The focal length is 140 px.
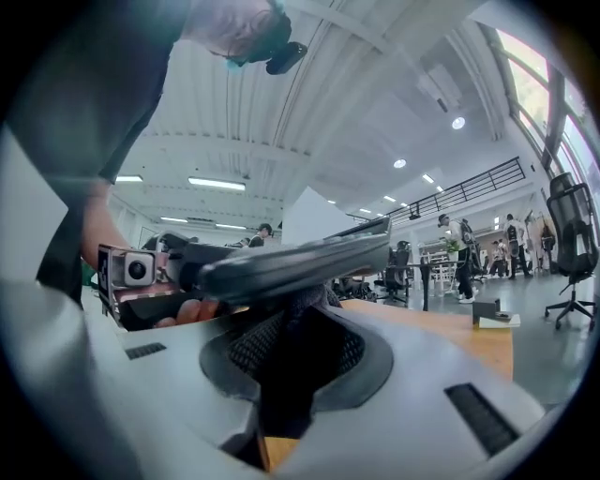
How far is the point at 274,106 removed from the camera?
4.741 ft

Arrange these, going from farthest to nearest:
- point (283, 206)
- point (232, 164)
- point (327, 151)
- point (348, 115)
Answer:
1. point (283, 206)
2. point (232, 164)
3. point (327, 151)
4. point (348, 115)

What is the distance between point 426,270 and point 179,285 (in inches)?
68.58

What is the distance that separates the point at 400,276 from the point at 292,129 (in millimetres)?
2946

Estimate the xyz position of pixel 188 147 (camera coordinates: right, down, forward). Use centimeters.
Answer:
(-198.1, -158.4, 187.9)

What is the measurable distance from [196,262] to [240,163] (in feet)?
9.872

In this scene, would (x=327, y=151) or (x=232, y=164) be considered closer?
(x=327, y=151)

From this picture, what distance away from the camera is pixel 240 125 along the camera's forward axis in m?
1.672

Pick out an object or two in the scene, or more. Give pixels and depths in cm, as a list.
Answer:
- dark cloth (302, 310): 9.6 cm

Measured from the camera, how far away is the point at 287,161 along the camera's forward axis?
226.5 cm

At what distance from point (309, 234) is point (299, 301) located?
3.730 meters

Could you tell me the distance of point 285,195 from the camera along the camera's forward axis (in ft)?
12.263

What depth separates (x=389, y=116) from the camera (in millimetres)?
2856

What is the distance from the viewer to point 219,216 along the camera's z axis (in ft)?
15.710

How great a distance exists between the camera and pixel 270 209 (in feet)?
15.052

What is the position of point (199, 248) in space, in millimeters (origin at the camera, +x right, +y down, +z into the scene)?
(-102, 13, 125)

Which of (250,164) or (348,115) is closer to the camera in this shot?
(348,115)

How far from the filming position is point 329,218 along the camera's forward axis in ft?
14.028
